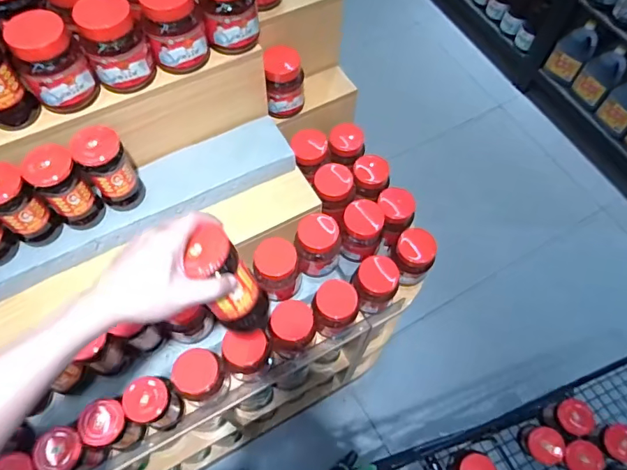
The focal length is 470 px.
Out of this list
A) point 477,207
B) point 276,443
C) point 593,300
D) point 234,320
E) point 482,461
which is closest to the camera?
point 234,320

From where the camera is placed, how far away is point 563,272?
1.735 meters

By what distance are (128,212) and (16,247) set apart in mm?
172

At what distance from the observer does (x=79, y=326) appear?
39.8cm

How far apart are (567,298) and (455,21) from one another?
1580mm

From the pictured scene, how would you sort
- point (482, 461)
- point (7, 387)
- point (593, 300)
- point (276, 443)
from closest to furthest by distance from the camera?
1. point (7, 387)
2. point (482, 461)
3. point (276, 443)
4. point (593, 300)

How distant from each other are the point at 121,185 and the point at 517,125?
190.0 cm

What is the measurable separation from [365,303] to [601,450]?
0.542 meters

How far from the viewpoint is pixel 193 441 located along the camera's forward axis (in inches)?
42.47

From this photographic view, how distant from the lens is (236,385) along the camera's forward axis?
85.1 centimetres

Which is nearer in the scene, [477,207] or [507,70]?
[477,207]

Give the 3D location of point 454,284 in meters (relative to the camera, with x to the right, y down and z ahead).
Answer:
(0.533, 0.189, 1.786)

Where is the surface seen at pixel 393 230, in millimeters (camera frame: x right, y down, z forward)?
(157, -9, 923)

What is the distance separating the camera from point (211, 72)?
0.746 metres

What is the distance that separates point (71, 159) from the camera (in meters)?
0.659

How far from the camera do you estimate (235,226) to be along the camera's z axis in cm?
84.1

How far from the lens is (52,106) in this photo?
2.168 feet

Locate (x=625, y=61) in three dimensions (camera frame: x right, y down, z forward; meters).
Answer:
(1.160, -0.645, 1.755)

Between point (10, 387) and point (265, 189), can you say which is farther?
point (265, 189)

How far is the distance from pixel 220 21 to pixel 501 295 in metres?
1.404

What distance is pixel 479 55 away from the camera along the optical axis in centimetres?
236.2

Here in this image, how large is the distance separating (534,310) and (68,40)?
1591 millimetres

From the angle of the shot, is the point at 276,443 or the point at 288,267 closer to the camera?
the point at 288,267
